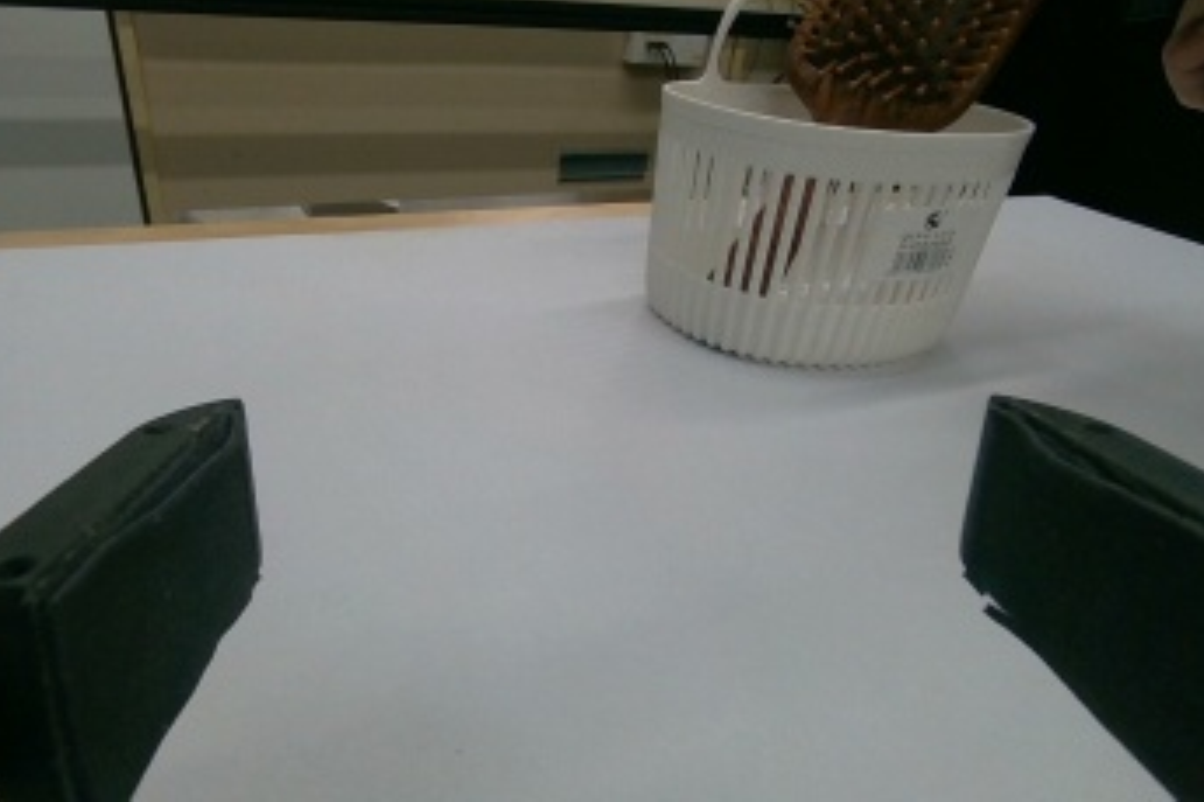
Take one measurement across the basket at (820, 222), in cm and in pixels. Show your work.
Real size ≈ 15.2 cm
Edges: (662, 105), (962, 293)
Size in pixels = √((962 - 662)² + (293 - 105)²) = 354 px
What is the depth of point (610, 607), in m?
0.199
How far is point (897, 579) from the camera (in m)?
0.215
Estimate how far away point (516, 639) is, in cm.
18.8
